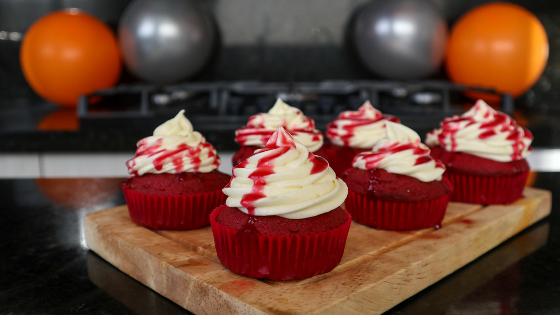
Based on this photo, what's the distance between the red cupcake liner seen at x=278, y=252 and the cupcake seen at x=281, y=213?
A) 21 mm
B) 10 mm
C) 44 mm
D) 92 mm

A)

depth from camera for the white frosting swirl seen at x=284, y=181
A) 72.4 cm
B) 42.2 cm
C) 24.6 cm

B)

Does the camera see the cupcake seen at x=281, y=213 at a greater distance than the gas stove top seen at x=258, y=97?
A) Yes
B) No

B)

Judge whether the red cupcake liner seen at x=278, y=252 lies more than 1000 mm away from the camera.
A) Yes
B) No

B)

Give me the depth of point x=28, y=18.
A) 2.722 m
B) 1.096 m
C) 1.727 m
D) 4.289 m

B)

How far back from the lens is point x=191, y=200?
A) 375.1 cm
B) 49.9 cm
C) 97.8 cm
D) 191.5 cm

B)

